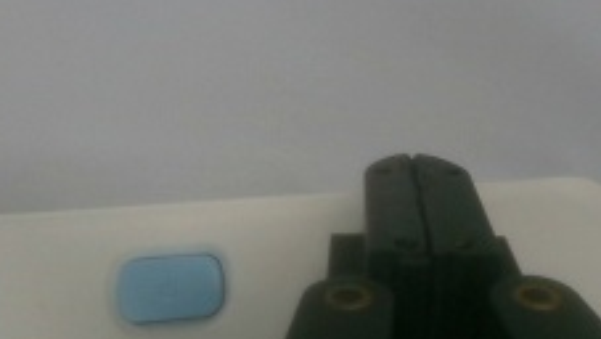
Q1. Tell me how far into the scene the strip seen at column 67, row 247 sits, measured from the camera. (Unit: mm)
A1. About 107mm from the camera.

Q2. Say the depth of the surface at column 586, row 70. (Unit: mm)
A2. Maybe 152mm.

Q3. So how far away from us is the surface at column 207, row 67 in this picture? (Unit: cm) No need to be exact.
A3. About 15cm from the camera.

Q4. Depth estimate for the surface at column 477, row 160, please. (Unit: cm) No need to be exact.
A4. Close to 15cm.

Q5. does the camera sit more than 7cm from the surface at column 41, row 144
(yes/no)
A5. Yes

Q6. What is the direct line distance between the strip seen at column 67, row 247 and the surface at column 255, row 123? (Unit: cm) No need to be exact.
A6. I'd say 5cm.

